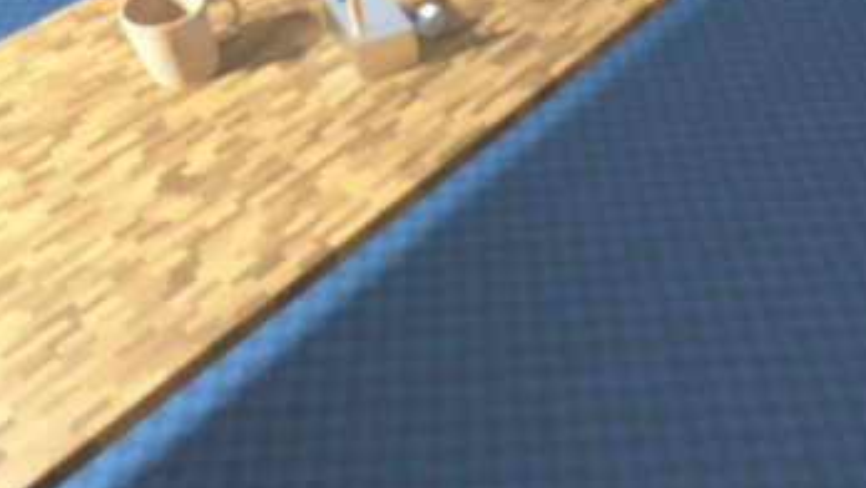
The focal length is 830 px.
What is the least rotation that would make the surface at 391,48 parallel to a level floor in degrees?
89
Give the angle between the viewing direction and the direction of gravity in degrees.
39
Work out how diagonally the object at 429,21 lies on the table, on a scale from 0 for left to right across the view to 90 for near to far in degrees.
38
